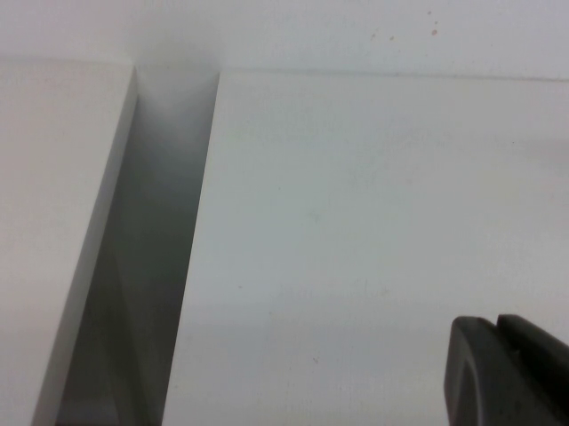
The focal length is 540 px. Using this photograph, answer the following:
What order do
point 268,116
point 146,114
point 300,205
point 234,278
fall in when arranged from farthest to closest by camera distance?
1. point 146,114
2. point 268,116
3. point 300,205
4. point 234,278

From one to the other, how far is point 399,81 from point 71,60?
33.6 centimetres

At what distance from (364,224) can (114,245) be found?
1.367ft

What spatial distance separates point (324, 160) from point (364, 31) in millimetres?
173

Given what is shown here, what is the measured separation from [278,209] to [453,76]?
297mm

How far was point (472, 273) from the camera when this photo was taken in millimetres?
353

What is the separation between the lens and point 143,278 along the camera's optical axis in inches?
29.03

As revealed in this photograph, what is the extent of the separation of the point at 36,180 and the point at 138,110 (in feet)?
0.655

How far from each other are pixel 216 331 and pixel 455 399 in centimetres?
21.6

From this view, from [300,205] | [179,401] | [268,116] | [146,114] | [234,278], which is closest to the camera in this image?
[179,401]

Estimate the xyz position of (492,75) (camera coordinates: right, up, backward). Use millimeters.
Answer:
(226, 154, -577)

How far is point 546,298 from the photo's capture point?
0.338m

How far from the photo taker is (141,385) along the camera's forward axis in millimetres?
848

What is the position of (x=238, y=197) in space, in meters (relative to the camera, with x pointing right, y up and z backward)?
(-0.032, 0.017, -0.401)

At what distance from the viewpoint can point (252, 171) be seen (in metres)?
0.426

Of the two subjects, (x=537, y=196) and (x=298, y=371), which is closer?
(x=298, y=371)

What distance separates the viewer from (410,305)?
32.9 cm

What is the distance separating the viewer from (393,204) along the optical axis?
1.330 feet

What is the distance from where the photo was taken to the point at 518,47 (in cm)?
55.8

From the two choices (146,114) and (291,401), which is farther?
(146,114)

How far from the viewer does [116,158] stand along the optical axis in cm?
45.4

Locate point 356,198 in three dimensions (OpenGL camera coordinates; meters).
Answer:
(0.057, 0.017, -0.408)

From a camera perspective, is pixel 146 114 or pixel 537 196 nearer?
pixel 537 196
